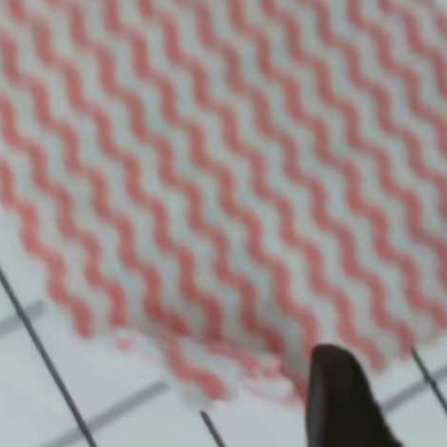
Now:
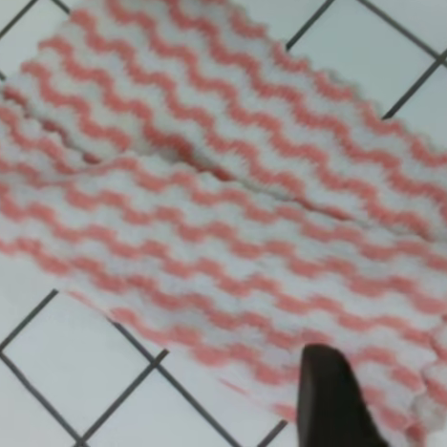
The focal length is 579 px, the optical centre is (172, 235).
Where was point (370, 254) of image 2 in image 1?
[433, 180]
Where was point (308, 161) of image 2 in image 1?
[403, 77]
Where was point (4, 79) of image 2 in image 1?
out of view
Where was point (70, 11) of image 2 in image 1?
out of view
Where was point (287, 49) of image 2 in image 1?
out of view
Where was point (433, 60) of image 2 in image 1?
out of view
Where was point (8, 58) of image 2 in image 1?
out of view
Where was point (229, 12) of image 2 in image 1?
out of view
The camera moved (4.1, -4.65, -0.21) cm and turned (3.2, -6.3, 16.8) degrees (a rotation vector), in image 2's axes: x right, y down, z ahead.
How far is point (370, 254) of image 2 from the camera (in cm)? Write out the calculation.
Same point in image 1: (433, 180)
Lens distortion: small
With the camera's turn undone = (433, 180) rotated by (-3.2, 6.3, -16.8) degrees = (486, 124)
Disparity in y = 124 − 254 = -130 px
Pixels from centre = 124 − 235 = -111 px
Depth = (focal length × move down − pixels from centre × move ahead) / disparity = (579 × (-4.65) − (-111) × (-0.21)) / (-130) = (-2692.35 − 23.31) / (-130) = -2715.66 / (-130) = 20.9 cm
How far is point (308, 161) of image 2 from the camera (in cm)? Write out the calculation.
Same point in image 1: (403, 77)
Lens distortion: small
With the camera's turn undone = (403, 77) rotated by (-3.2, 6.3, -16.8) degrees = (421, 34)
Disparity in y = 34 − 161 = -127 px
Pixels from centre = 34 − 235 = -201 px
Depth = (focal length × move down − pixels from centre × move ahead) / disparity = (579 × (-4.65) − (-201) × (-0.21)) / (-127) = (-2692.35 − 42.21) / (-127) = -2734.56 / (-127) = 21.5 cm
